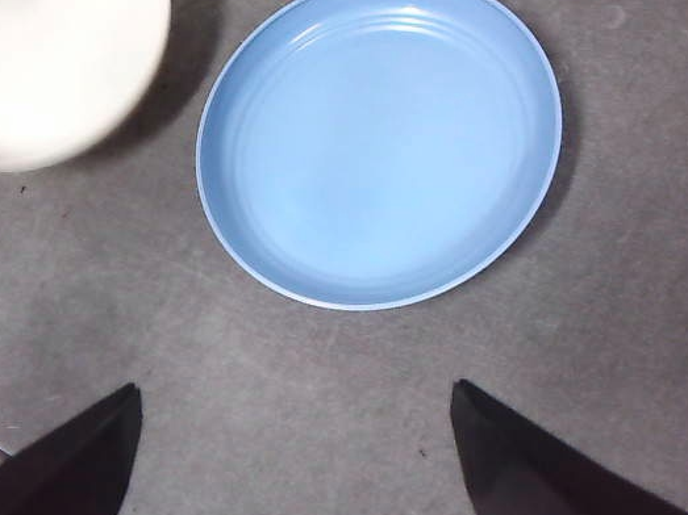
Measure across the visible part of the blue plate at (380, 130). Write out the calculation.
Real span ≈ 20.0 cm
Edges: (212, 224), (545, 58)
Apparent span = √((545 - 212)² + (224 - 58)²) = 372 px
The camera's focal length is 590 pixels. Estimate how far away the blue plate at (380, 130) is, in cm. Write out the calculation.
Depth = focal length × real span / apparent span = 590 × 20.0 / 372 = 31.7 cm
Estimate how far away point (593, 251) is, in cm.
30.2
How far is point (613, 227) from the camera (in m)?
0.303
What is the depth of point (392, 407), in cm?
30.8
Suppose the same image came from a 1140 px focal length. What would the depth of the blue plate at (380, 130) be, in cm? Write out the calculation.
Depth = focal length × real span / apparent span = 1140 × 20.0 / 372 = 61.3 cm
